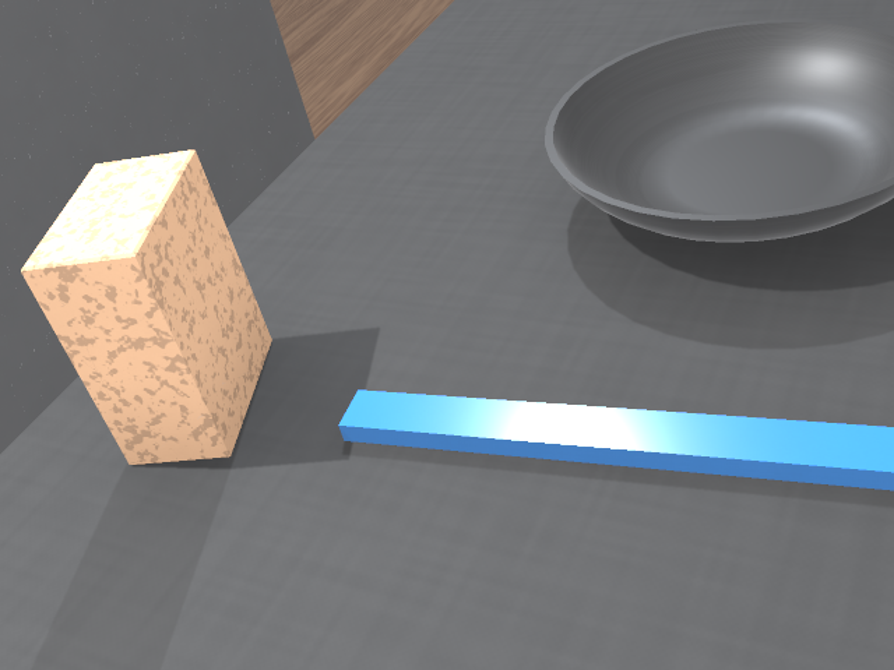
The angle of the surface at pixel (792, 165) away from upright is 90°.
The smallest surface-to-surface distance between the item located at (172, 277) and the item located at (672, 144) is 4 in.
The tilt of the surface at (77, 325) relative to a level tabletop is 90°.
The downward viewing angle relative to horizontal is 37°.
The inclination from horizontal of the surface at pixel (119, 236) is 0°.
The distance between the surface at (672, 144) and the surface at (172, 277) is 8 in.
